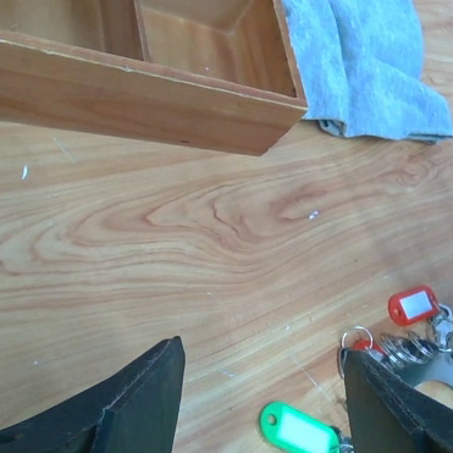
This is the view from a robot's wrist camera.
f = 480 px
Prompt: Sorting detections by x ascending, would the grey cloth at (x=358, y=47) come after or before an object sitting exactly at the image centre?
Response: after

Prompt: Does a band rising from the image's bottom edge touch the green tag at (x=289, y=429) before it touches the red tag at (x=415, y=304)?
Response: yes

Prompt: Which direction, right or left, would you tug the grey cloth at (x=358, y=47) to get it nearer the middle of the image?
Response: left

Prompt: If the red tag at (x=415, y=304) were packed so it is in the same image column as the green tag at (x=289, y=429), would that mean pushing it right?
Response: no

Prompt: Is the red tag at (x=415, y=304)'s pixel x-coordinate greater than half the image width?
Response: yes

